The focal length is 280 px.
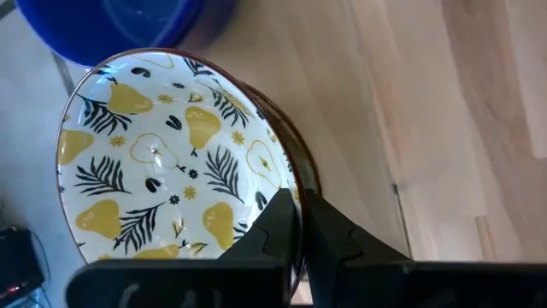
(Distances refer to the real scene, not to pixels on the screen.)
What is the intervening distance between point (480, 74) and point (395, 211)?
6.14 inches

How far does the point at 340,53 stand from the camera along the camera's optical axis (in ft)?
0.94

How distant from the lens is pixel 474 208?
0.28 metres

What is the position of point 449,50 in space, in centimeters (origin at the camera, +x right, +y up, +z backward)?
(16.1, 9.7, -25.3)

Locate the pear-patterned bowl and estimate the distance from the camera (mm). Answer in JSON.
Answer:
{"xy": [171, 162], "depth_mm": 161}

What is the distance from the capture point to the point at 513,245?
271 mm

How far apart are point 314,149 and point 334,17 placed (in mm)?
140

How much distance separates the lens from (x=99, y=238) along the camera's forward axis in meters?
0.15

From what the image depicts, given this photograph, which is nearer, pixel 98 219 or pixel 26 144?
pixel 98 219

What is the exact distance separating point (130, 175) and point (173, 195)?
26 mm

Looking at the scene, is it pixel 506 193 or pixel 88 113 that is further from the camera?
pixel 506 193

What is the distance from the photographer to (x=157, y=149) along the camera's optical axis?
159 millimetres

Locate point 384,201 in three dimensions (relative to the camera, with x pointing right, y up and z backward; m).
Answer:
(0.120, -0.050, -0.306)

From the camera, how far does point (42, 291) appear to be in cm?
166.3

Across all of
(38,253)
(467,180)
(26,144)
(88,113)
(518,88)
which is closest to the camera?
(88,113)

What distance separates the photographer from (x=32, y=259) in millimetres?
1571

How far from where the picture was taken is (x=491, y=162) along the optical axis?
26.2cm

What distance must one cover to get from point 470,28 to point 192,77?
0.836 feet
